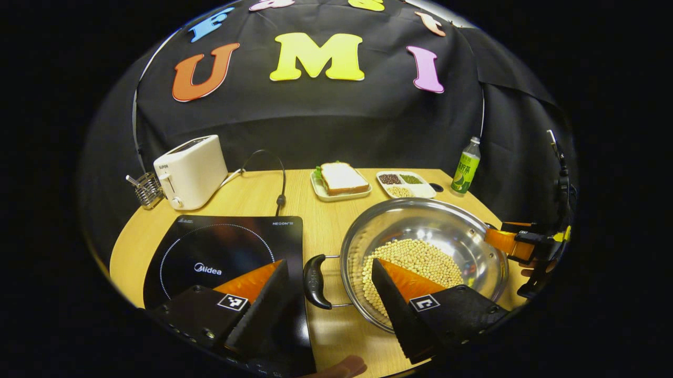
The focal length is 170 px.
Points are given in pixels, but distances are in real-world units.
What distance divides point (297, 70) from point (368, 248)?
0.641 m

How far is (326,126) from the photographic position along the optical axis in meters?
0.552

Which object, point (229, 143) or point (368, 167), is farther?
point (368, 167)

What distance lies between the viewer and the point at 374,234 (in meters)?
0.228

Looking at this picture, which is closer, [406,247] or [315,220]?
[406,247]

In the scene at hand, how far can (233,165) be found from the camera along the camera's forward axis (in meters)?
0.558

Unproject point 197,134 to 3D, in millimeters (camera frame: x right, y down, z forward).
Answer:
(-524, -250, 445)

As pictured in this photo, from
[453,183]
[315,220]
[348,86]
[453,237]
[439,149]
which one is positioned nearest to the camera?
[453,237]

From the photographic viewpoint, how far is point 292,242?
213 millimetres

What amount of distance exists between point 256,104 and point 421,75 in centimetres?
66.3

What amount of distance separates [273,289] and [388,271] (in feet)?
0.305

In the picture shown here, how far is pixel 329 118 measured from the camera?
1.772 feet

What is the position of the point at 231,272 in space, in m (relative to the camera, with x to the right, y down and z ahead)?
(-0.123, 0.108, 0.150)

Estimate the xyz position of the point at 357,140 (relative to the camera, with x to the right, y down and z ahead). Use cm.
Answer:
(8.6, -21.5, 59.6)

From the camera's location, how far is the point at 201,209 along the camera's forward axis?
311mm

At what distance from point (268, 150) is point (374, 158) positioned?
0.404 meters

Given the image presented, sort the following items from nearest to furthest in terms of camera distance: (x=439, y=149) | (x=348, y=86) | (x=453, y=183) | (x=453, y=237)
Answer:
(x=453, y=237) < (x=453, y=183) < (x=348, y=86) < (x=439, y=149)

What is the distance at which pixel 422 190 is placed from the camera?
39.8cm

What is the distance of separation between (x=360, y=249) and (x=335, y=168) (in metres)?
0.300

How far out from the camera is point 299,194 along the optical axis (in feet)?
1.307

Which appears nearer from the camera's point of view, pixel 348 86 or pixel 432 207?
pixel 432 207

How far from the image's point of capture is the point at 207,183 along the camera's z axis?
340 mm

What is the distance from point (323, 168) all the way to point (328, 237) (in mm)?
235
